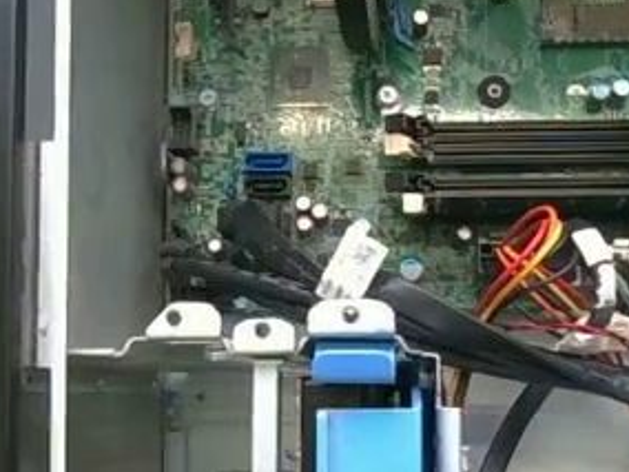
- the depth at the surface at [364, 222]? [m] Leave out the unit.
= 0.320
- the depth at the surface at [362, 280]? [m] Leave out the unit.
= 0.246
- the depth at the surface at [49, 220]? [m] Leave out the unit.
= 0.178
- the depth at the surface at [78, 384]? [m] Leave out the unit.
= 0.243
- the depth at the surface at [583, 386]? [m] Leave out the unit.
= 0.261
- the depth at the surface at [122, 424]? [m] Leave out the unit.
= 0.283
